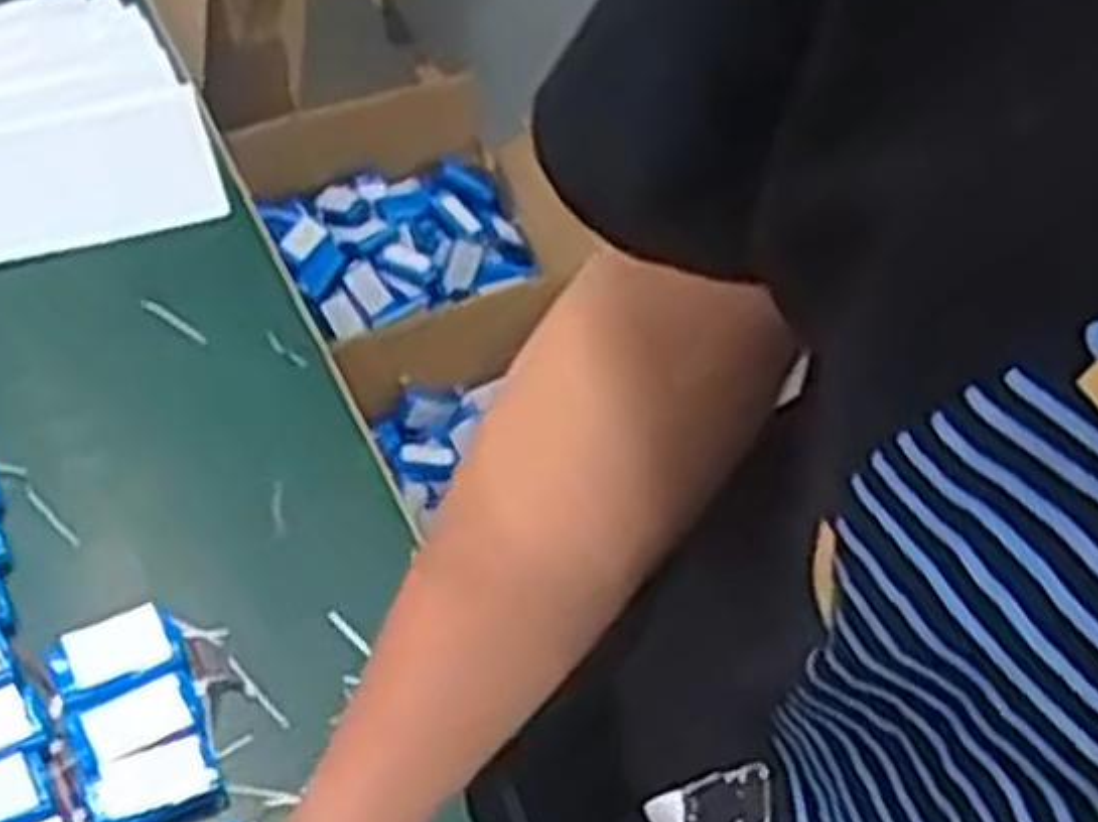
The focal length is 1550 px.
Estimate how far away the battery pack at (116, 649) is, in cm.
82.2
